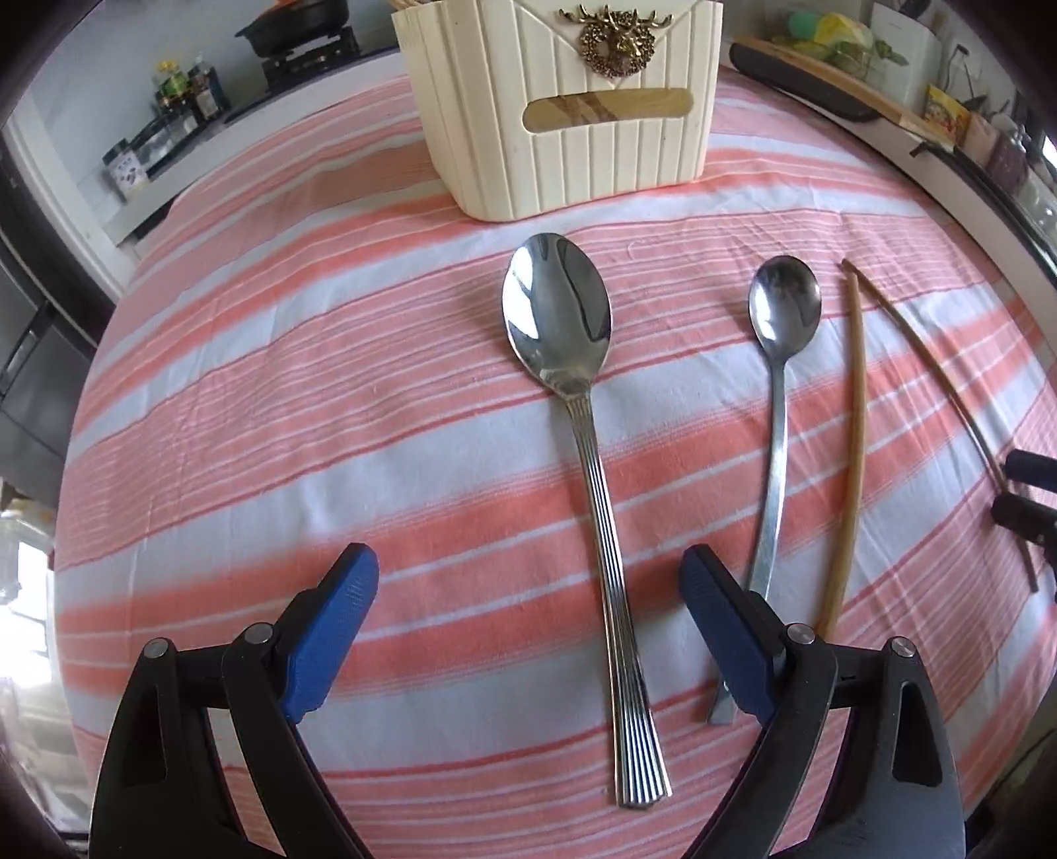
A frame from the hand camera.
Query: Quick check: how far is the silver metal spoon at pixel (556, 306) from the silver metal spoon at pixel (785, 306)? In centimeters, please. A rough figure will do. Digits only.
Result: 10
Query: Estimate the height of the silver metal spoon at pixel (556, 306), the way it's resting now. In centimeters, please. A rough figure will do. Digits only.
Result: 2
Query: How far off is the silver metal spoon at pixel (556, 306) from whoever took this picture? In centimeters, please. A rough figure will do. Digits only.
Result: 14
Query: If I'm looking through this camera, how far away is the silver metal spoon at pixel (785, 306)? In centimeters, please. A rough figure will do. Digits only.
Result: 14
